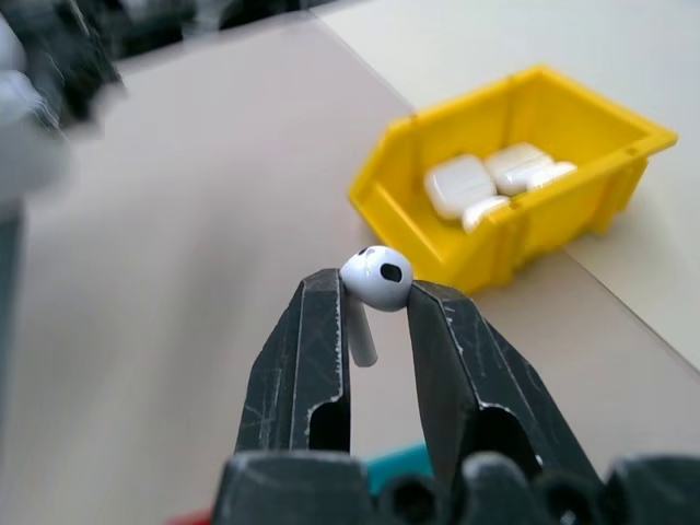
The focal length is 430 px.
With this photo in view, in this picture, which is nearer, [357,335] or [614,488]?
[614,488]

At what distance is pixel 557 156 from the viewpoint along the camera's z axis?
32.1 cm

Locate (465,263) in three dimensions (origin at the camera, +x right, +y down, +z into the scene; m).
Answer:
(0.067, 0.001, 0.240)

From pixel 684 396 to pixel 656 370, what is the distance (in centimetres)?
1.7

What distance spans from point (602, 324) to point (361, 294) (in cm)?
22.4

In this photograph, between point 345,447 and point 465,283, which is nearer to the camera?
point 345,447

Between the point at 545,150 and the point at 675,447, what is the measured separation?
0.213 meters

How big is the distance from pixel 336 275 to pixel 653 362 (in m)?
0.235

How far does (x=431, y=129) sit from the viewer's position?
0.308 meters

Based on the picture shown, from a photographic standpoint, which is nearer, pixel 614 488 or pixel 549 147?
pixel 614 488

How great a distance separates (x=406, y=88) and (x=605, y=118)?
224mm

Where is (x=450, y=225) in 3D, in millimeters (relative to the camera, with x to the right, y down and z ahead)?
(77, -26, 313)

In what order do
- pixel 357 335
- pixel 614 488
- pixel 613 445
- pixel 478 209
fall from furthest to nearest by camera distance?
pixel 478 209, pixel 613 445, pixel 357 335, pixel 614 488

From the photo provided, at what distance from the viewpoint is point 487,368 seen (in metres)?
0.064

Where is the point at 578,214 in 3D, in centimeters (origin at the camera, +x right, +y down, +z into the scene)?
(15.0, -3.0, 27.6)

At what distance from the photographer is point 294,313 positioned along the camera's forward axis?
74mm

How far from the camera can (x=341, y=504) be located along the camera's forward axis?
0.046m

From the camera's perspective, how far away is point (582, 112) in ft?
0.943

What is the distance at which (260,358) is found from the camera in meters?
0.067

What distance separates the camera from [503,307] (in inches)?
10.64

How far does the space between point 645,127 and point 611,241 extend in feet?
0.247

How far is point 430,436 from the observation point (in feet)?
0.242

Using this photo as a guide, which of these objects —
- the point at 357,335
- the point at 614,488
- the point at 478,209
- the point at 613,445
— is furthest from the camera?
the point at 478,209
